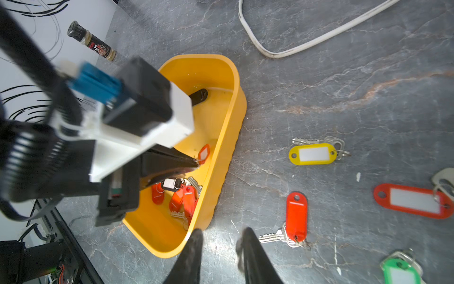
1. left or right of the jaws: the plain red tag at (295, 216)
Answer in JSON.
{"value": "right"}
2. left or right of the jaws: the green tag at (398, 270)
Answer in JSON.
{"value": "right"}
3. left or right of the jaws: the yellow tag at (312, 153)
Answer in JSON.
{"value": "right"}
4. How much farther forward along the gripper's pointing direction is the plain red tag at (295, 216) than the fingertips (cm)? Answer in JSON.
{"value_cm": 6.4}
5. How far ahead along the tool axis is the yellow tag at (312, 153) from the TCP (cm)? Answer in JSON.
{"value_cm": 9.8}
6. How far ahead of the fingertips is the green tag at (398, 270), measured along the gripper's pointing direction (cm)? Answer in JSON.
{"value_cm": 1.4}
